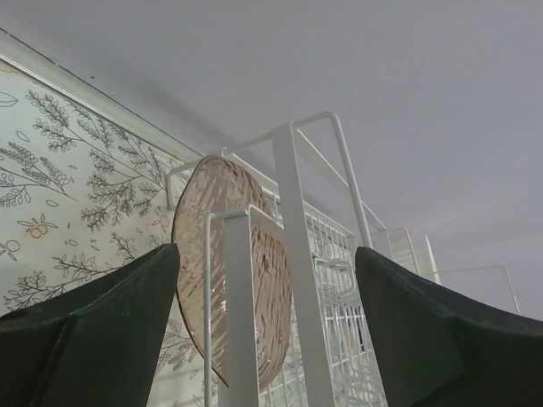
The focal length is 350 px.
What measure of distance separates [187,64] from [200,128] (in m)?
0.08

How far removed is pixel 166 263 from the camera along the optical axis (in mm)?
133

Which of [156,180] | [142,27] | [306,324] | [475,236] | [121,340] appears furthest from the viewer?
[475,236]

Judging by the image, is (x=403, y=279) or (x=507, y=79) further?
(x=507, y=79)

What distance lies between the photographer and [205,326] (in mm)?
147

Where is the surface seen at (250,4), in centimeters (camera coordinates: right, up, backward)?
(-1.2, 11.8, -20.6)

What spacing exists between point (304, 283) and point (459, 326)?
13.1 cm

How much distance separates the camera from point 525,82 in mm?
306

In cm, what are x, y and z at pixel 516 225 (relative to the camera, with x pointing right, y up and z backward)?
(58.6, -5.3, -83.2)

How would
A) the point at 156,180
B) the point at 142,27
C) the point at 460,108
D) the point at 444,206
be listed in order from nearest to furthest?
1. the point at 142,27
2. the point at 156,180
3. the point at 460,108
4. the point at 444,206

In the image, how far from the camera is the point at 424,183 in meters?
0.51

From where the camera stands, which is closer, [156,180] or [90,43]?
[90,43]

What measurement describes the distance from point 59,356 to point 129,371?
38 mm

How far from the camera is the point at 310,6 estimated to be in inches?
8.35

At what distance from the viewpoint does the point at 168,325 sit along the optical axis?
0.23m

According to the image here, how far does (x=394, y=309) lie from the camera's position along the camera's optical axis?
0.320ft

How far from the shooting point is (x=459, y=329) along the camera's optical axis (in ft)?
0.21

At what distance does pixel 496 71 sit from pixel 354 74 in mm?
121

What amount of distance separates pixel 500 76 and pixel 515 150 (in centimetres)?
18.4

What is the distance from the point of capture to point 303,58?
252 millimetres

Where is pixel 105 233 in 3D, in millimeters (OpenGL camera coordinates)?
(-100, -18, -207)

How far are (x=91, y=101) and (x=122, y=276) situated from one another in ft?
0.56

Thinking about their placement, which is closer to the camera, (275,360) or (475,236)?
(275,360)
